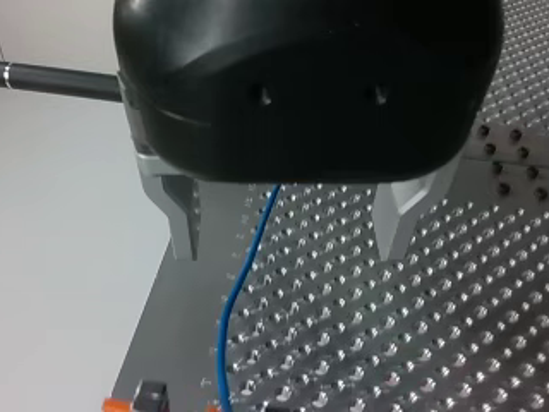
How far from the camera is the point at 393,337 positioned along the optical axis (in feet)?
1.057

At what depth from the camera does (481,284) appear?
0.362m

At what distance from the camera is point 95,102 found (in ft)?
5.921

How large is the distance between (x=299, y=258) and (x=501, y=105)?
32.1cm

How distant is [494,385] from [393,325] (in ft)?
0.210

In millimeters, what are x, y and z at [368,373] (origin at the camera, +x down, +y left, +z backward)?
(97, -54, -301)

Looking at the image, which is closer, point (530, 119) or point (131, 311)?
point (530, 119)

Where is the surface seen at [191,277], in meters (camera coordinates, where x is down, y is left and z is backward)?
(0.048, 0.056, -0.346)

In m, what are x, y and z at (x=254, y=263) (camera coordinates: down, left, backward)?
(0.040, 0.014, -0.357)

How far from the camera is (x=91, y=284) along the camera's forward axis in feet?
3.914

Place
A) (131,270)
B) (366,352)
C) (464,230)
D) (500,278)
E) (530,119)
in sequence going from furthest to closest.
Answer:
(131,270)
(530,119)
(464,230)
(500,278)
(366,352)

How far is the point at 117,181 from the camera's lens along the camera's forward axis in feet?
4.917

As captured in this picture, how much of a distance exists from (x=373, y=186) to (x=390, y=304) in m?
0.122

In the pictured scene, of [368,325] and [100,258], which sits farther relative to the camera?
[100,258]

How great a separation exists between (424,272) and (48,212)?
1.222 meters

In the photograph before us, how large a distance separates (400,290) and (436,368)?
0.200 ft

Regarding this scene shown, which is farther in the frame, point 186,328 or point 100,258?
point 100,258

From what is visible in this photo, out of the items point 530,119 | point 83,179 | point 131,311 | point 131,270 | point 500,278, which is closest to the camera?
point 500,278

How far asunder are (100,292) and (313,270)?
933 mm

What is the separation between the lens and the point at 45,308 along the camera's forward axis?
3.684 ft

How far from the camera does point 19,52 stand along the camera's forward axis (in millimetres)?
1785

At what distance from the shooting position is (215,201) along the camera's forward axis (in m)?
0.406

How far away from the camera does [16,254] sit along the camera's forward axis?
1.238m
